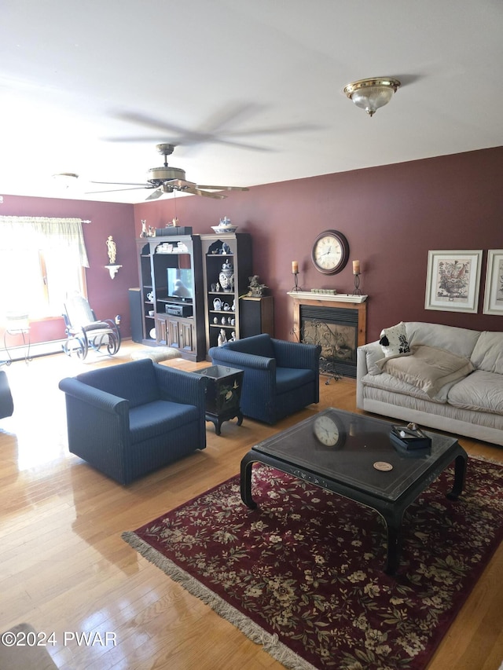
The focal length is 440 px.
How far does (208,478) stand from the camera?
3230 millimetres

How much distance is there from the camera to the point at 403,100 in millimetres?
2787

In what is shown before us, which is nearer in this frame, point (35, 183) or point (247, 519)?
point (247, 519)

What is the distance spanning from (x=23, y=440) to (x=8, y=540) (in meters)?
1.54

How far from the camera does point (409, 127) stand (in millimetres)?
3404

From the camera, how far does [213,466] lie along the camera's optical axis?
3.40 m

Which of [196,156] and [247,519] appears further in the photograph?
[196,156]

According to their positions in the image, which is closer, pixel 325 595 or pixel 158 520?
pixel 325 595

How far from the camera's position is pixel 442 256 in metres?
4.62

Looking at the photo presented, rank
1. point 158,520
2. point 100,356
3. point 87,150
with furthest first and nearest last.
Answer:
point 100,356, point 87,150, point 158,520

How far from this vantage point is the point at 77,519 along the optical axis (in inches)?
109

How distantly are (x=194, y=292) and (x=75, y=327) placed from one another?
195 cm

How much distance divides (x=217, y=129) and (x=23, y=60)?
1493 mm

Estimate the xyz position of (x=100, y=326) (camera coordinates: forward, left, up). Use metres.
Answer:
(6.95, 2.37, 0.14)

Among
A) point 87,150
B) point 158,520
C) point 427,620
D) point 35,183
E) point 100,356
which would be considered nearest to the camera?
point 427,620

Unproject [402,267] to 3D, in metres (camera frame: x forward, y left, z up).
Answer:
(4.95, -1.68, 0.75)

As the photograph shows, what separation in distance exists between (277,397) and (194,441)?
0.93 m

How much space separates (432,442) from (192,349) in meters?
4.45

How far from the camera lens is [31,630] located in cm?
159

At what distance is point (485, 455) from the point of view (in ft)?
11.4

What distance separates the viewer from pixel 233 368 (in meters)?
4.20

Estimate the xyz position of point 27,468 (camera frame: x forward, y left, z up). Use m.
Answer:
(3.44, 1.73, -1.03)

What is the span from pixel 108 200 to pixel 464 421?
649 cm
